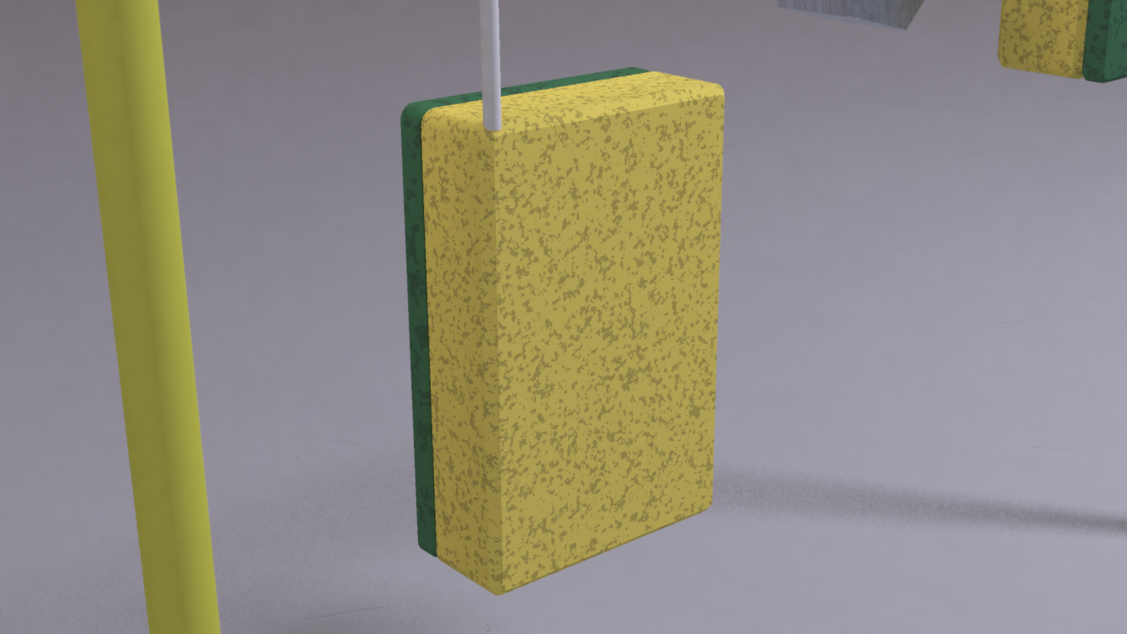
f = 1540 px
- farther object (the sponge @ 562,317 | pixel 187,459): the sponge @ 562,317
- estimated depth of pixel 567,70: 1.67 m
- depth margin pixel 177,98 over pixel 728,178: 0.32 m
- measured distance pixel 728,178 to the sponge @ 562,317: 0.94 m
- pixel 560,104 depth value: 0.30 m
- direct distance pixel 560,104–pixel 177,98: 1.33 m
- pixel 1029,83 depth estimate: 1.58 m
